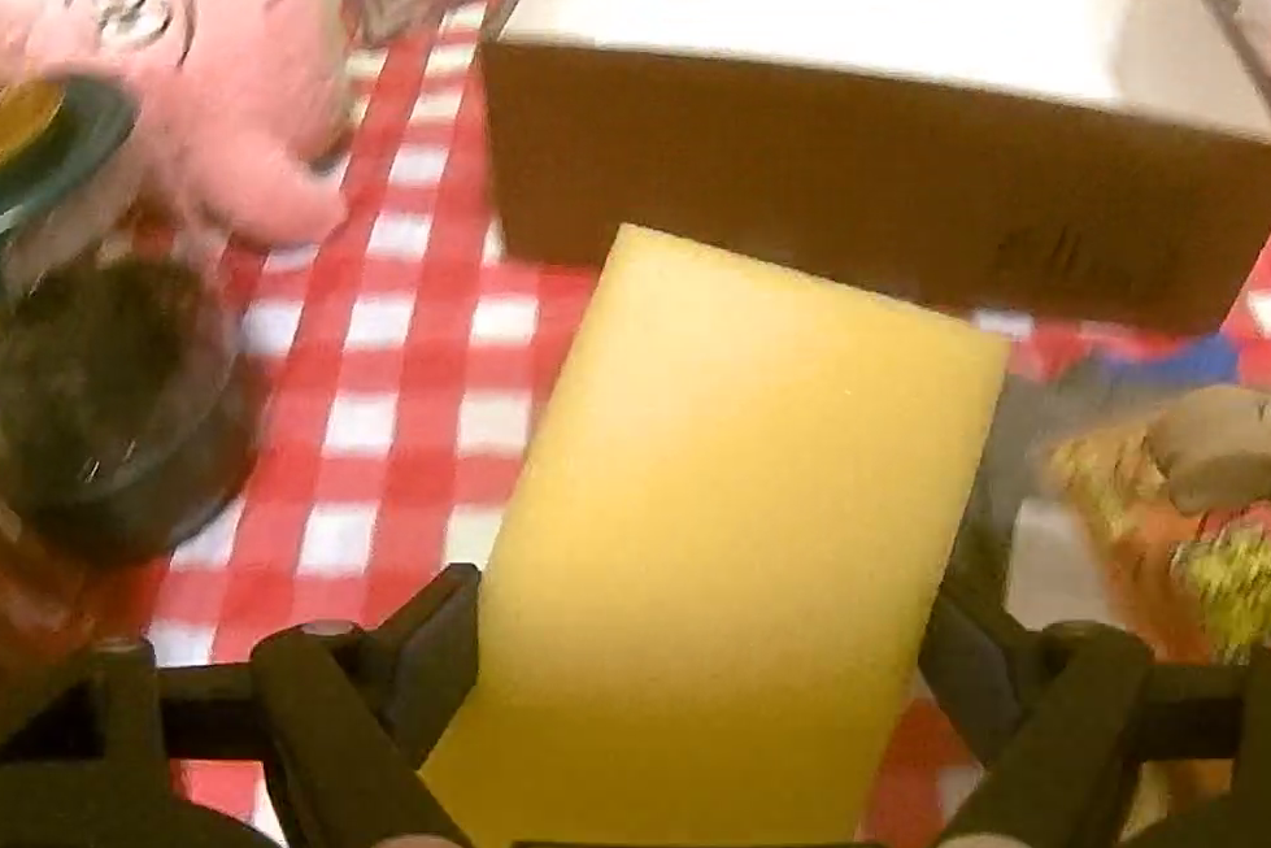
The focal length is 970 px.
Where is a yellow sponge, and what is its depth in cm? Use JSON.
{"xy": [719, 556], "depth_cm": 13.7}
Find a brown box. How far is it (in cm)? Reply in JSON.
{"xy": [914, 87], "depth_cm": 34.3}
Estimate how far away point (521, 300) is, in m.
0.421
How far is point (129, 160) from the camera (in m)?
0.261
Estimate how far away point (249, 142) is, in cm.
39.1
